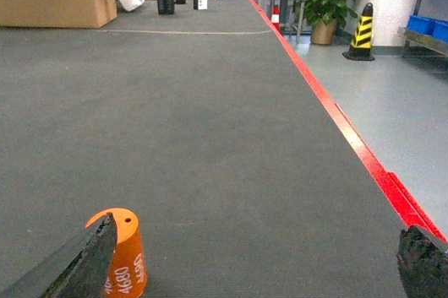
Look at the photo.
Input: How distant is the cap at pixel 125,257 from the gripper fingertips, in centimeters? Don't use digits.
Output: twenty-one centimetres
